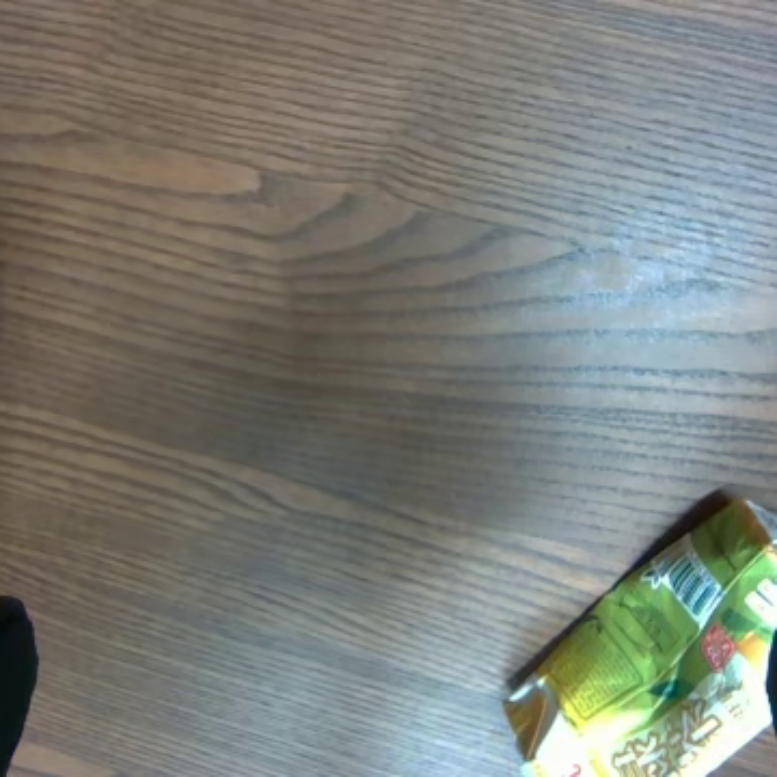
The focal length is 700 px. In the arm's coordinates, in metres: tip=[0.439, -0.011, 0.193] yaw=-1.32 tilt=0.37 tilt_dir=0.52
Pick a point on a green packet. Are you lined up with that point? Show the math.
Green packet: pixel (687, 650)
Where the gripper would land: (434, 422)
Offset right in the picture: about 0.094 m
Offset up in the picture: about -0.075 m
Picture right, in the arm's axes = (cos(yaw), sin(yaw)) = (cos(-1.32), sin(-1.32)) = (0.248, -0.969)
Picture up, in the arm's axes = (-sin(yaw), cos(yaw)) = (0.969, 0.248)
Move = offset right * picture right + offset up * picture up = 0.094 * (0.248, -0.969) + (-0.075) * (0.969, 0.248) = (-0.049, -0.110) m
New position = tip + move = (0.439, -0.011) + (-0.049, -0.110) = (0.390, -0.121) m
Length of the move = sqrt((-0.049)^2 + (-0.110)^2) = 0.120 m
Lined up (within 0.02 m)? 0.120 >= 0.02, so no
